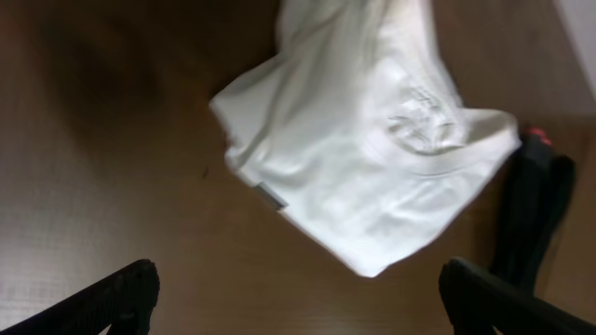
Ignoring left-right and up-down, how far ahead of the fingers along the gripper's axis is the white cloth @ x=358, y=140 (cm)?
Roughly 12cm ahead of the tips.

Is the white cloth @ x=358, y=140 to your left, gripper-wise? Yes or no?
no

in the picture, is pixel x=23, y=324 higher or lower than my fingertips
Pixel x=23, y=324 is lower in the picture.

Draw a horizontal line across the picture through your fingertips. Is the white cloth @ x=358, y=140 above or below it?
In the picture, the white cloth @ x=358, y=140 is above the fingertips.

